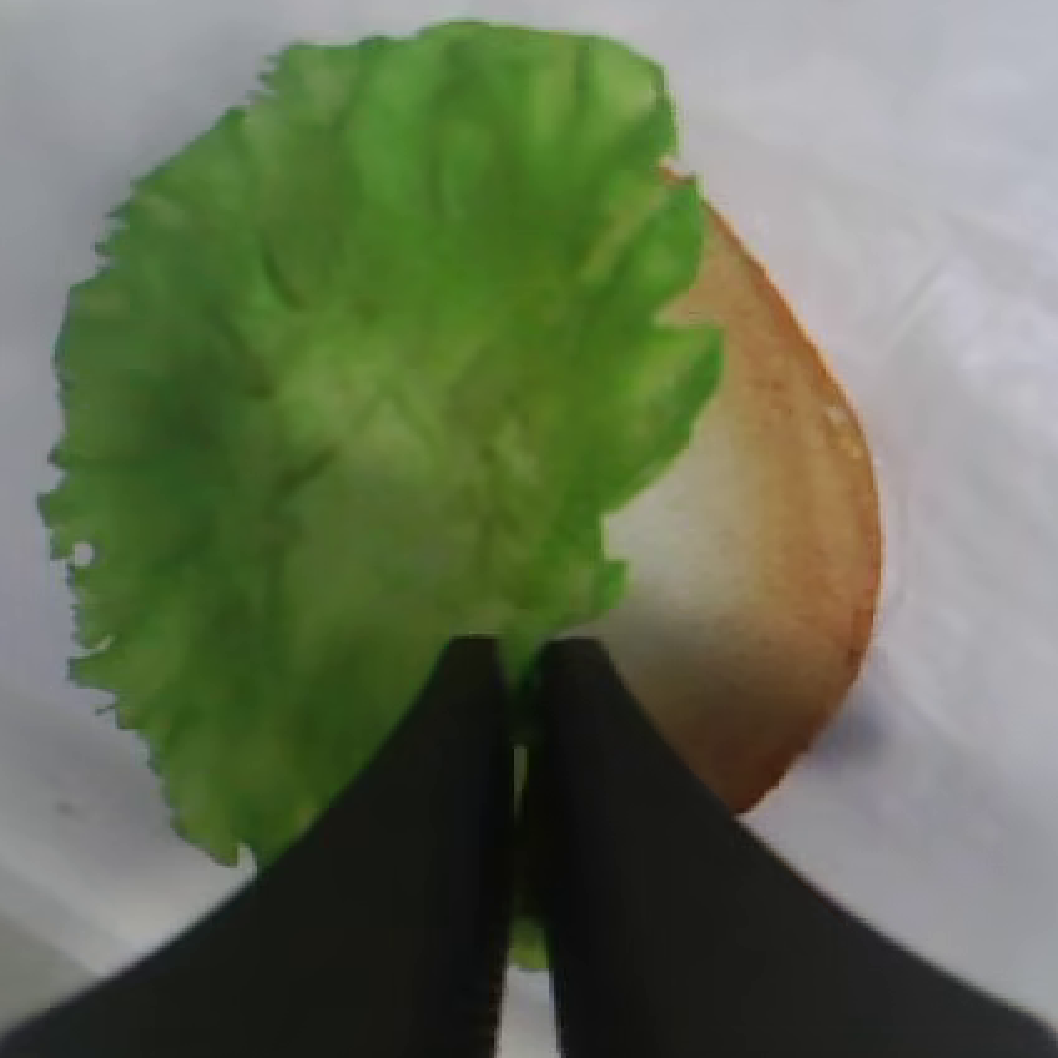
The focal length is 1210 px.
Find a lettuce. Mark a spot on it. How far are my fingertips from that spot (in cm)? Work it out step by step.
Where the fingertips would meet: pixel (534, 788), depth ≈ 11.9 cm
Lettuce: pixel (370, 370), depth ≈ 15.1 cm
Forward = object depth − fingertip depth = 15.1 − 11.9 = 3.2 cm
Right of the fingertips ≈ -2.0 cm
Down from the fingertips ≈ -4.3 cm
Straight-line distance = √(forward² + right² + down²) = √(3.2² + (-2.0)² + (-4.3)²) = 5.7 cm
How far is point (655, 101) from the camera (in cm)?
14.4
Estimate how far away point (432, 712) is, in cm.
10.0
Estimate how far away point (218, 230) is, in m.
0.158
